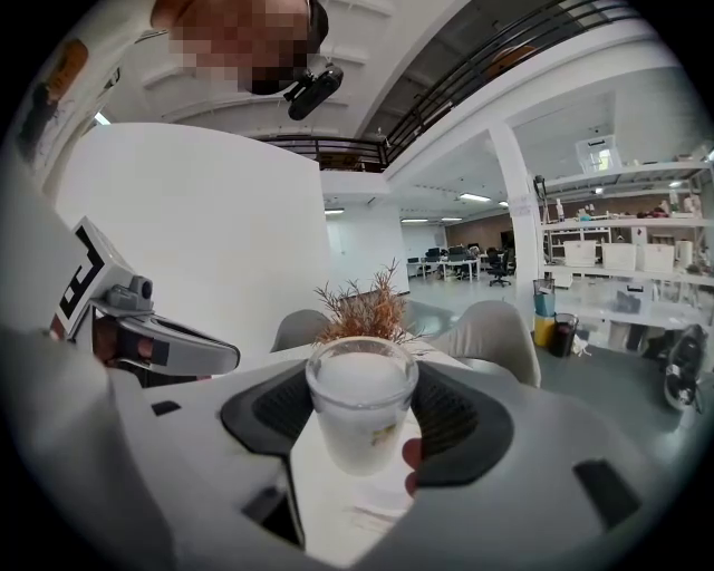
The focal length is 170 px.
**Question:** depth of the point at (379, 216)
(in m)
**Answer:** 4.681 m.

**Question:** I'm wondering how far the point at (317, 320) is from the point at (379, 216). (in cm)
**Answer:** 436.8 cm.

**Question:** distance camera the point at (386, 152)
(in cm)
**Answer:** 334.9 cm.

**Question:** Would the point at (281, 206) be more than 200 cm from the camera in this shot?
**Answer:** No.

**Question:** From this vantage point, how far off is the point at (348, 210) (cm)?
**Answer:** 439.5 cm.

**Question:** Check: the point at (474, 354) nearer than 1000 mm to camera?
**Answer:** Yes.

